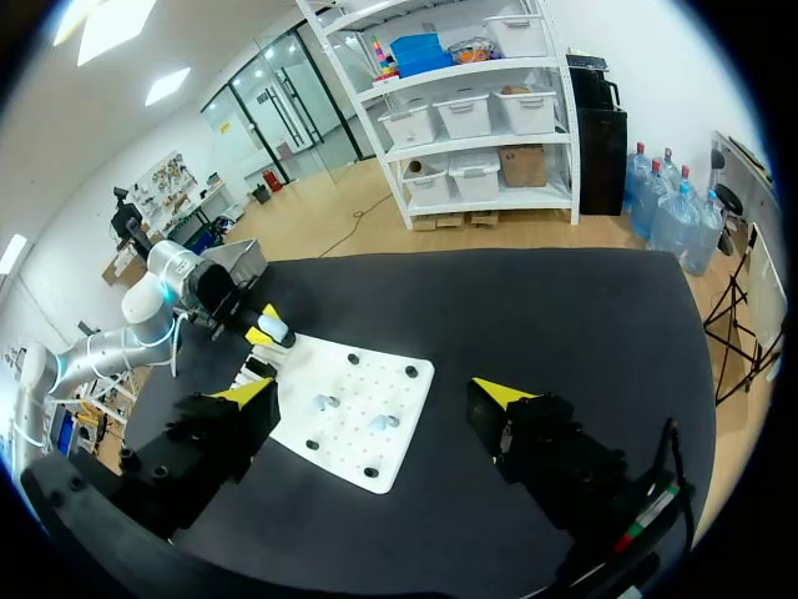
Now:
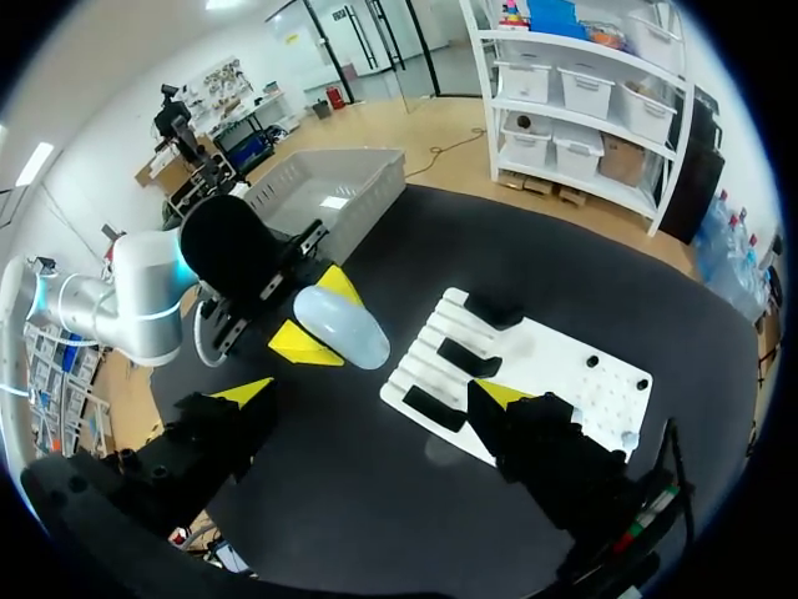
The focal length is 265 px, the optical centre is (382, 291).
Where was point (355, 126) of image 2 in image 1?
[293, 205]
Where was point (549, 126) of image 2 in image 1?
[445, 161]
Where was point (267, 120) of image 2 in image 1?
[213, 212]
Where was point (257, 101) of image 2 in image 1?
[202, 194]
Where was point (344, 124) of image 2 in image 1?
[283, 204]
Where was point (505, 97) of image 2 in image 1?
[396, 149]
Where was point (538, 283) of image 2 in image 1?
[328, 312]
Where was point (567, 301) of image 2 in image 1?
[348, 319]
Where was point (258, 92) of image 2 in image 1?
[202, 185]
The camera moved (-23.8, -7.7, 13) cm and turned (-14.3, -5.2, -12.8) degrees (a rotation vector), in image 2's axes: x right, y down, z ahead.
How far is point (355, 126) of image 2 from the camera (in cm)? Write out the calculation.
Match in image 1: (293, 205)
Lens distortion: too large to triangulate
Estimated depth ≈ 274.9 cm
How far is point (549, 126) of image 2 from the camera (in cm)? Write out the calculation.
Match in image 1: (445, 161)
Lens distortion: too large to triangulate
Estimated depth ≈ 107.6 cm
